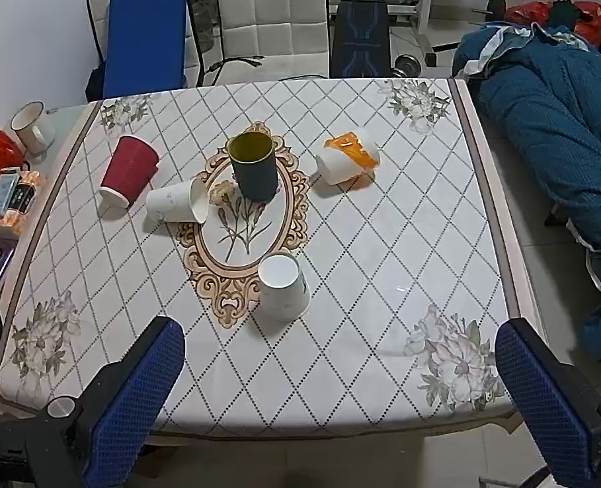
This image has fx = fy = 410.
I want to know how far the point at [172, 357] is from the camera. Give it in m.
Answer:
0.119
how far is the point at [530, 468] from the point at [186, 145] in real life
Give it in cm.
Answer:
135.5
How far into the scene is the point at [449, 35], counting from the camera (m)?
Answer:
2.275
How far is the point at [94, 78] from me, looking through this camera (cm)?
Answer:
135.0
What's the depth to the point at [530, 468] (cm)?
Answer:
101.2
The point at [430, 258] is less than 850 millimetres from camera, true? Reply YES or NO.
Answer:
YES
